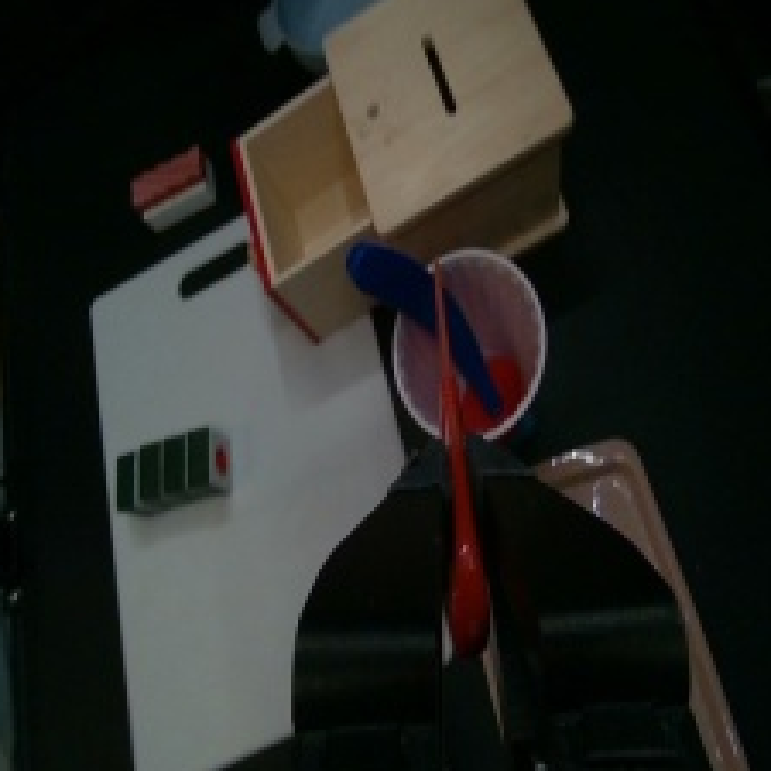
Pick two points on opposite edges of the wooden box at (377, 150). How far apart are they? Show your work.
True size ≈ 24.1 cm
Edges: (247, 206), (553, 75)
Size in pixels = √((553 − 247)² + (206 − 75)²) = 333 px
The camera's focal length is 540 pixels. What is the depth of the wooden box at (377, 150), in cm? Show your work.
Distance = focal length × true size / size in pixels = 540 × 24.1 / 333 = 39.1 cm
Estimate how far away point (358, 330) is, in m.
0.474
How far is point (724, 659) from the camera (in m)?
0.375
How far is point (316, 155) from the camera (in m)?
0.467
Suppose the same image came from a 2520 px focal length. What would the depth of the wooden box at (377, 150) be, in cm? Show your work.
Distance = focal length × true size / size in pixels = 2520 × 24.1 / 333 = 182.4 cm
